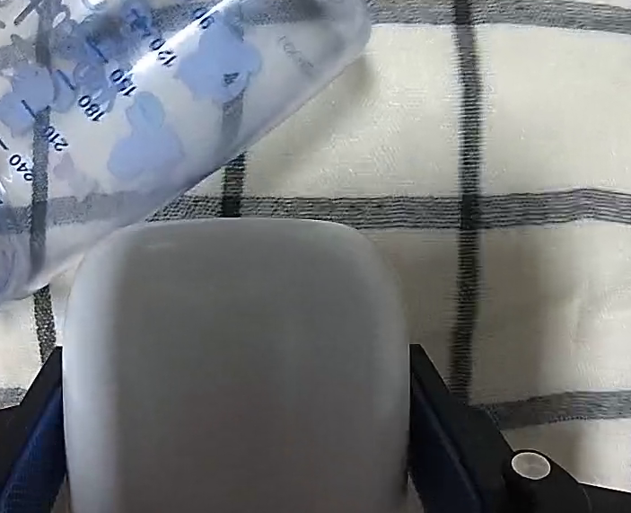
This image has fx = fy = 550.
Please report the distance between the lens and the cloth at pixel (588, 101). 13.3 cm
